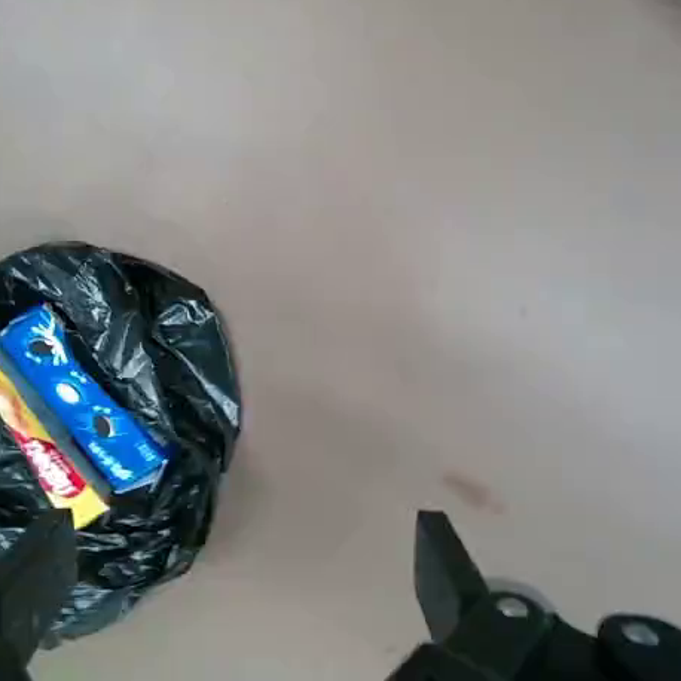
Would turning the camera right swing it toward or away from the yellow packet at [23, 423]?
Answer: away from
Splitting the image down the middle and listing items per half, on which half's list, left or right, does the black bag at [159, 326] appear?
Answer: left
